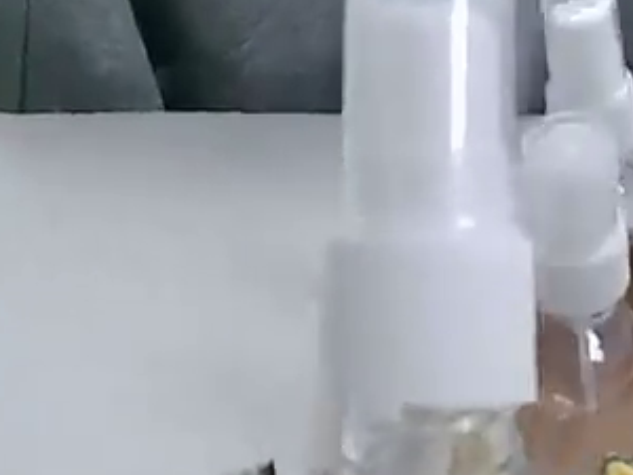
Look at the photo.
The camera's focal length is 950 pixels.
- pixel column 404, row 305 distance to camera (centimeters): 12.3
- nearer item, pixel column 127, row 51 vs pixel column 370, row 429: pixel column 370, row 429
- pixel column 32, row 77 depth (from camera) (centimeters): 51.8
- pixel column 70, row 288 camera range (centimeters): 38.4
- pixel column 218, row 100 depth estimate (centimeters): 52.4
